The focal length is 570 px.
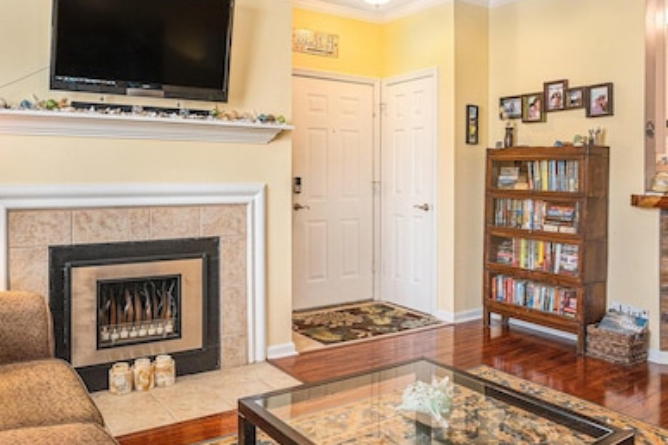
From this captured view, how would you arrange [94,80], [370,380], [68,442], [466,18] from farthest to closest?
[466,18] → [94,80] → [370,380] → [68,442]

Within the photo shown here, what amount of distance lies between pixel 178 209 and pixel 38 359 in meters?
1.22

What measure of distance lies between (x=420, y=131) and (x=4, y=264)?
10.8 ft

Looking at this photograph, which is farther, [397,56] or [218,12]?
[397,56]

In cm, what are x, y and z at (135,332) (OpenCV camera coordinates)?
(-111, 61, 315)

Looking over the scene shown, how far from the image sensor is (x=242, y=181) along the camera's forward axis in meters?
3.43

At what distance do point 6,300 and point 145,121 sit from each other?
1.18m

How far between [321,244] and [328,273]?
27 centimetres

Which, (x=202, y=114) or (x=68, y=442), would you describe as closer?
(x=68, y=442)

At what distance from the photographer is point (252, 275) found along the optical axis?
3.49 m

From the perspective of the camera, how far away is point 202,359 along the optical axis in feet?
11.0

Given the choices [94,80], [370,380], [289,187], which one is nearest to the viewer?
[370,380]

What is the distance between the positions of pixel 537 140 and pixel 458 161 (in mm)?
608

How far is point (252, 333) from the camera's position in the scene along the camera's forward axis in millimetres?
3524

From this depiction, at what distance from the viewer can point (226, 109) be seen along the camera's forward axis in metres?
3.34

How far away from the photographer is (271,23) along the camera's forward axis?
3.47 m

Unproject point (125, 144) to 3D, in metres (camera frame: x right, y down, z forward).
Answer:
(-1.15, -0.43, 3.01)

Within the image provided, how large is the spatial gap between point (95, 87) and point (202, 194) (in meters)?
0.84

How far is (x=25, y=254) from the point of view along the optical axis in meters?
2.79

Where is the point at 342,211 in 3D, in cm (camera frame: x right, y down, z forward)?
(7, -11, 503)

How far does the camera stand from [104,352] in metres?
3.04

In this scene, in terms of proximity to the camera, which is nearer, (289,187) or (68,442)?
(68,442)

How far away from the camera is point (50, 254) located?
9.38 feet
